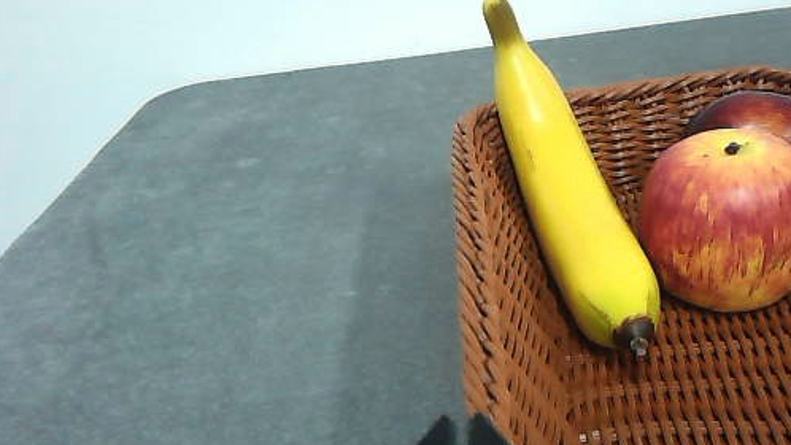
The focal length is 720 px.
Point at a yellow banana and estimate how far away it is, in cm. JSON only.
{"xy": [567, 193], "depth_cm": 32.2}
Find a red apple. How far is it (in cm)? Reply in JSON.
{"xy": [728, 218], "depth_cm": 27.7}
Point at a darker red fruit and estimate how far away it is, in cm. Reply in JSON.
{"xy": [758, 115], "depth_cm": 32.7}
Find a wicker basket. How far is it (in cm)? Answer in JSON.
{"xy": [737, 437], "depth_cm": 25.6}
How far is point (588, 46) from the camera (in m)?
0.673
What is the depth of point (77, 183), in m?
0.534
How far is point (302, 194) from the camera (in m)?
0.476
